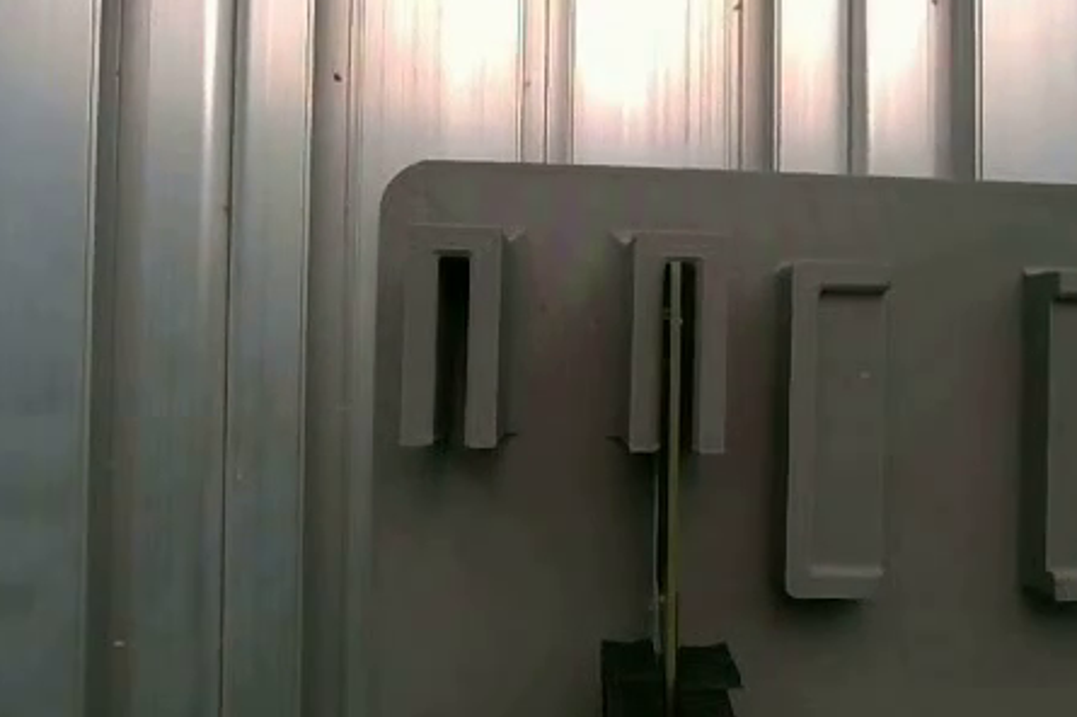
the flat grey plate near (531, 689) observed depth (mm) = 172
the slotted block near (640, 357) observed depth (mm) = 154
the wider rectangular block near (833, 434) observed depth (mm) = 167
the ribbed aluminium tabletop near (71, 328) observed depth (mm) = 178
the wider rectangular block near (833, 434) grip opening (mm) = 18
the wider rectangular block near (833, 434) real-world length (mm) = 58
